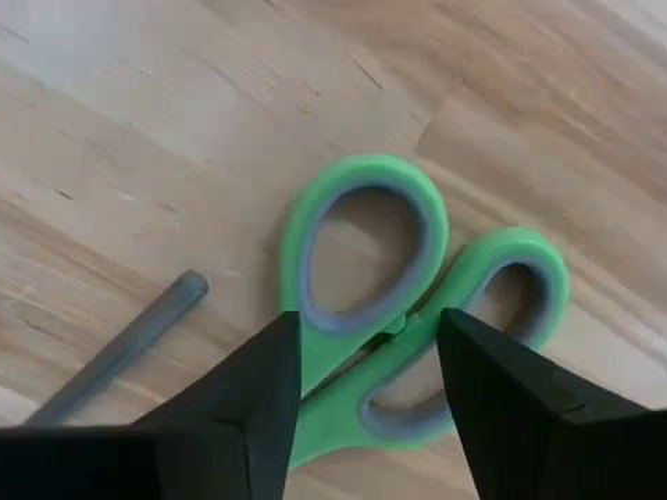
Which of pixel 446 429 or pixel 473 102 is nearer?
pixel 473 102

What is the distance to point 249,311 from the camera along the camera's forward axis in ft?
0.41

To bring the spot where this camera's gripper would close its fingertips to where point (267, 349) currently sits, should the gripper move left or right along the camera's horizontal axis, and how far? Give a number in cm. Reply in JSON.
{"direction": "left", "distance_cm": 2.0}

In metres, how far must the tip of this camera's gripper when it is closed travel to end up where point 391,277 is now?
0.02

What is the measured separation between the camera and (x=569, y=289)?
0.12 meters

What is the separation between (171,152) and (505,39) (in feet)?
0.28

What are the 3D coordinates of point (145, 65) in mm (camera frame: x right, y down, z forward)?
(-46, -45, 107)

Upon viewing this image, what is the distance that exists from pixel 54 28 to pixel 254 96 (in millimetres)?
50

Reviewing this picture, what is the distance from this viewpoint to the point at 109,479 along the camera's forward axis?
0.03 m

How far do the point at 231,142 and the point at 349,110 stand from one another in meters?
0.03

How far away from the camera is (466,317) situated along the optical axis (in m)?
0.10

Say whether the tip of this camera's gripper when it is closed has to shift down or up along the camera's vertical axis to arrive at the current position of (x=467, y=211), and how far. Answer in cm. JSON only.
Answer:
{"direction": "up", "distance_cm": 2.9}

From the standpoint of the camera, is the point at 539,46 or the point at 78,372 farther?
the point at 78,372

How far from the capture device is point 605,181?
11.3 cm

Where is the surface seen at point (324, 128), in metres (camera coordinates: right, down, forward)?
(-0.002, -0.030, 0.111)

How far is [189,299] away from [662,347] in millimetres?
130

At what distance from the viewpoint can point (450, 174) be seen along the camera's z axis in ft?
0.37

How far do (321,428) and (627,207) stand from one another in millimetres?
99

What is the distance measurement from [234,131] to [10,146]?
0.191 ft

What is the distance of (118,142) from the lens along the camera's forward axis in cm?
11.2

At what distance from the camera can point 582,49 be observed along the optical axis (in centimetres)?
10.5

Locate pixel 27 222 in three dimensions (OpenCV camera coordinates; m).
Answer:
(-0.082, -0.007, 0.118)

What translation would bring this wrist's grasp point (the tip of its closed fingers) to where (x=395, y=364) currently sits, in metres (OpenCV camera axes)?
(0.008, 0.012, 0.011)

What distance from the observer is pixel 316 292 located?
121mm
